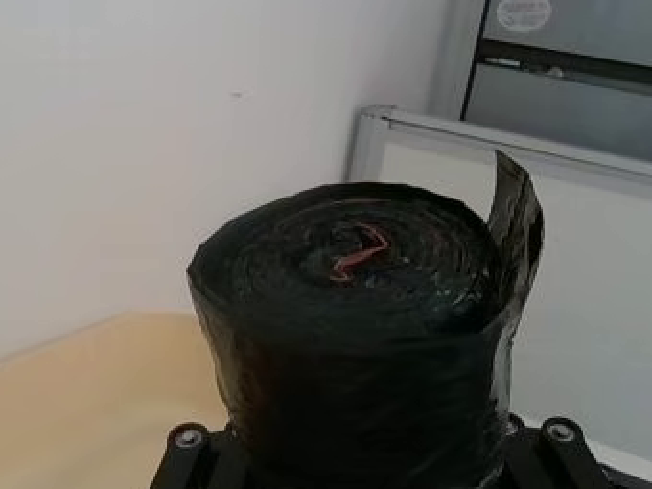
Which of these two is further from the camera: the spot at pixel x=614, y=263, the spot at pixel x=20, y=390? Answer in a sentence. Comparing the spot at pixel x=20, y=390 and the spot at pixel x=614, y=263, the more distant object is the spot at pixel x=614, y=263.
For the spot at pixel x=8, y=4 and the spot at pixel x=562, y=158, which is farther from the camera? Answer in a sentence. Of the pair the spot at pixel x=8, y=4 and the spot at pixel x=562, y=158, the one farther out is the spot at pixel x=562, y=158.
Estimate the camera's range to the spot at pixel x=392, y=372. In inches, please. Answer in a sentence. The camera sees the spot at pixel x=392, y=372 at a depth of 4.5 inches.
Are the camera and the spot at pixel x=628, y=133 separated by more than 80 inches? Nope.
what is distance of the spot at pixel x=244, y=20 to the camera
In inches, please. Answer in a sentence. Seen from the camera, the spot at pixel x=244, y=20 lies at a depth of 23.9 inches.
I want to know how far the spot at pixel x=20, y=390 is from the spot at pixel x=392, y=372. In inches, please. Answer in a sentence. A straight line from the spot at pixel x=20, y=390 to the spot at pixel x=392, y=372 would be 15.8 inches long.
